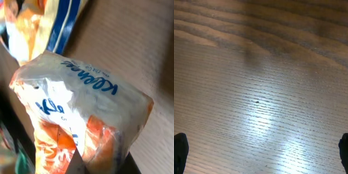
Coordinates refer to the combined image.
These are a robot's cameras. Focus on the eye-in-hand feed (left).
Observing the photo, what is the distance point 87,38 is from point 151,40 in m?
0.06

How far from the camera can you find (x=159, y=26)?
11.7 cm

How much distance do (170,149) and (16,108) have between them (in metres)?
0.38

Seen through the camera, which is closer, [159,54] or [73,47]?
[159,54]

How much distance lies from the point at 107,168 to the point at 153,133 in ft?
0.28

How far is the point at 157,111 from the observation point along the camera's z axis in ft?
0.46

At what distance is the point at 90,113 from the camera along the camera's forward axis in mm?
76

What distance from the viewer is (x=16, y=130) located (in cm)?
48.5

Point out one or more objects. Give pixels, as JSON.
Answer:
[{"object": "crinkled packet", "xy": [78, 114]}]

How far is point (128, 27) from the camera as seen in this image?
0.448 feet

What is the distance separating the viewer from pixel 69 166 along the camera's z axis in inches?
2.88

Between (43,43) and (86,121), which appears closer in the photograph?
(86,121)

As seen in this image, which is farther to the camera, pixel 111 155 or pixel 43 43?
pixel 43 43

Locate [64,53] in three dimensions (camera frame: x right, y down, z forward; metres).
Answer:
(-0.022, -0.032, 0.215)

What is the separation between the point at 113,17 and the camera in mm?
144

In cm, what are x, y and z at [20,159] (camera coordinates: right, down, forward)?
(-13.8, 15.0, 47.1)

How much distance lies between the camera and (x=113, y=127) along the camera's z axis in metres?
0.07

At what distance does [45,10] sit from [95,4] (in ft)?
0.11
